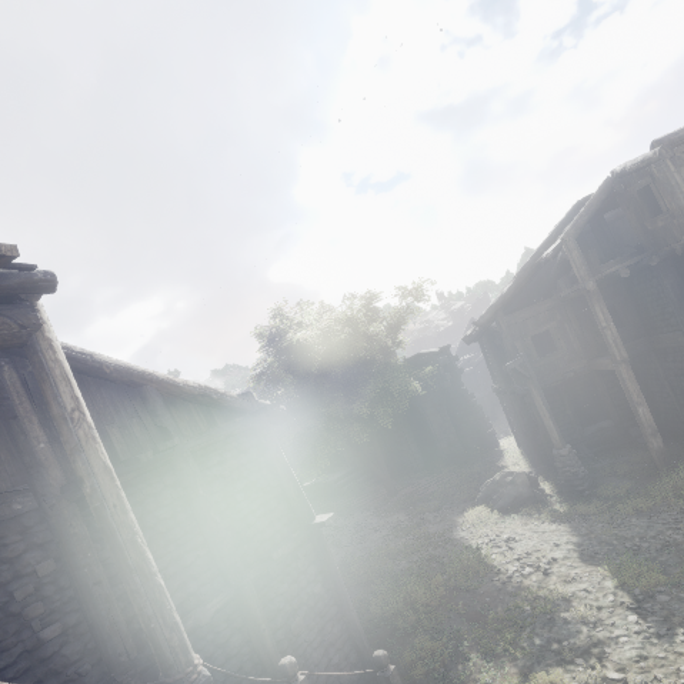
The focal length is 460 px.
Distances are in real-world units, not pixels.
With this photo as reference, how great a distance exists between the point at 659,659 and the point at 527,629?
8.07ft

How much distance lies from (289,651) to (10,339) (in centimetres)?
771

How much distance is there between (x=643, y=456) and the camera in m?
17.6

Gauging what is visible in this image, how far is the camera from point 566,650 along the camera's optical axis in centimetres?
889

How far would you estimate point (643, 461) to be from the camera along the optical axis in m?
16.9

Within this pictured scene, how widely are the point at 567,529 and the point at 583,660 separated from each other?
5.43 meters

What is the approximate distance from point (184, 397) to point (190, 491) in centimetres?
199

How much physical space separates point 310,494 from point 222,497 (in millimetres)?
22055

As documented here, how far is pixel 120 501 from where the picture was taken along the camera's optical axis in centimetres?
532

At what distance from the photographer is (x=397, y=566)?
1445 cm

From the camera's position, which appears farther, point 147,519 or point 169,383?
point 169,383

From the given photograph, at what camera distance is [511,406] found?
2181 cm

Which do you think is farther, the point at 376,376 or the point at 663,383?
the point at 376,376

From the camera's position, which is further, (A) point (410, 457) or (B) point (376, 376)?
(A) point (410, 457)

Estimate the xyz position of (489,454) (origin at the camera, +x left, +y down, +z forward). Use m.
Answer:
(-8.25, 6.59, 26.53)

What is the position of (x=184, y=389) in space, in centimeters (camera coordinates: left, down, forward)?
(335, 103, 932)

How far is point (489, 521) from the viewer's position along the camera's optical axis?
15668 millimetres

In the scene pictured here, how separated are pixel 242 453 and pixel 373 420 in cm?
1472

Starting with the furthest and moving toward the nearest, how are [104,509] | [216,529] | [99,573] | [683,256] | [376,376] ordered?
[376,376], [683,256], [216,529], [99,573], [104,509]

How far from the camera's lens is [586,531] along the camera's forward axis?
1310 centimetres

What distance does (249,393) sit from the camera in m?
10.7

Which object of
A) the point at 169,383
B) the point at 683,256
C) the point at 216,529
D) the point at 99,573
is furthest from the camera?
the point at 683,256

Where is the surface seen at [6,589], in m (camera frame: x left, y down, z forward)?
(4.69, 3.46, 5.72)
